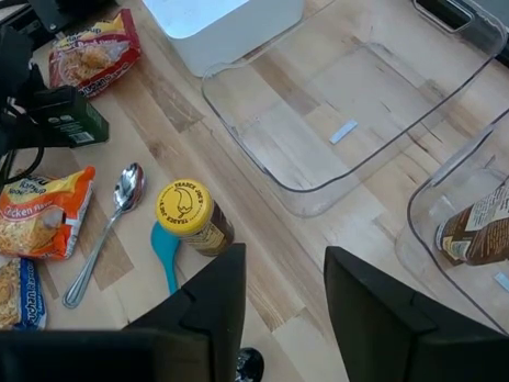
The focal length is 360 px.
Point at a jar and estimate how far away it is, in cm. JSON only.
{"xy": [191, 217], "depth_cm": 29.8}
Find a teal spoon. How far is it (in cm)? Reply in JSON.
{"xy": [163, 242], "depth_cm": 39.7}
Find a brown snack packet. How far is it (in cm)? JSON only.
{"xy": [478, 234], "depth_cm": 29.1}
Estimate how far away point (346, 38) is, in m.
0.471
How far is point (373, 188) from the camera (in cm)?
39.5
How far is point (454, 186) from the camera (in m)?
0.382
